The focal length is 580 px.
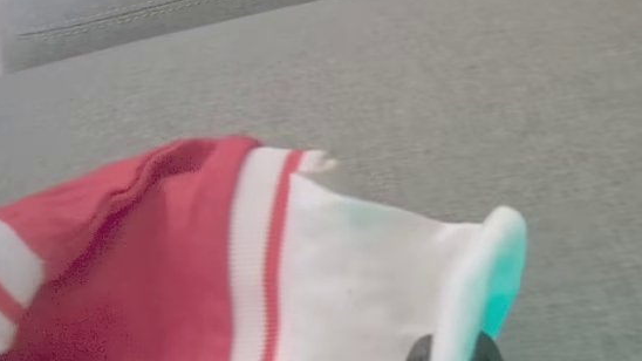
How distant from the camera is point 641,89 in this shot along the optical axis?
0.182m

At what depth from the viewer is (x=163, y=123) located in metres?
0.233

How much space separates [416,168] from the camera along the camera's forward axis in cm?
17.6

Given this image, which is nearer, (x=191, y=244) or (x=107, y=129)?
(x=191, y=244)

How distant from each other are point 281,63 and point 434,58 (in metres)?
0.062

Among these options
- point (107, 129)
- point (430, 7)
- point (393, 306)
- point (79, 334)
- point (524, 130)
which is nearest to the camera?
point (393, 306)

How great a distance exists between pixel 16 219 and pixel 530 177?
0.125 metres

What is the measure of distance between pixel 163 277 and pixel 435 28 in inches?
6.28

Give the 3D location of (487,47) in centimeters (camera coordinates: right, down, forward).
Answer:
(6.3, -5.0, 22.5)

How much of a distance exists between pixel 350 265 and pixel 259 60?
157 millimetres

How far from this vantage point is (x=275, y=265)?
13.0 cm

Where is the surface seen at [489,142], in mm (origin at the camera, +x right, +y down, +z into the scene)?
(51, -12, 178)

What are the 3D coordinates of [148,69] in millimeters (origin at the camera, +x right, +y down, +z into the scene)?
(-71, -45, 280)

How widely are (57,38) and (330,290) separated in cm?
42.4

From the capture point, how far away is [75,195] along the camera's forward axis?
0.142 m

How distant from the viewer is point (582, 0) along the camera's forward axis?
0.786 feet

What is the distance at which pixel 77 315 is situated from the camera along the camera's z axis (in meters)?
0.138

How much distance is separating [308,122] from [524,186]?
0.265ft

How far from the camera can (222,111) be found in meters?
0.228

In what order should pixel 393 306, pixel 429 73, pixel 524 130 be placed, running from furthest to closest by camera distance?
pixel 429 73
pixel 524 130
pixel 393 306

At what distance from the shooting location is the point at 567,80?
0.638 ft

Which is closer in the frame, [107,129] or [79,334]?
[79,334]

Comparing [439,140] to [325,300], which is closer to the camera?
[325,300]
